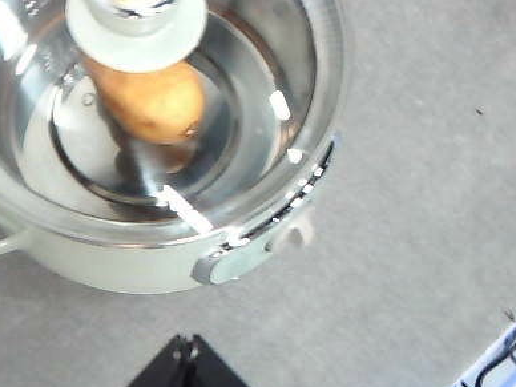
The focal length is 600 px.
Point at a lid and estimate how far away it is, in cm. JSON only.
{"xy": [128, 73], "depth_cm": 30.9}
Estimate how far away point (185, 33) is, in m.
0.297
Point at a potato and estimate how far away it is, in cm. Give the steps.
Location: (157, 105)
Endpoints: (101, 99), (203, 103)
Apparent span = sqrt((203 - 101)^2 + (103 - 99)^2) = 102 px
Real span: about 6.5 cm
Depth = focal length * real span / apparent span = 600 * 6.5 / 102 = 38.2 cm
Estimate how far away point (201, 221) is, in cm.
31.9
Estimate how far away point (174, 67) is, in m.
0.331
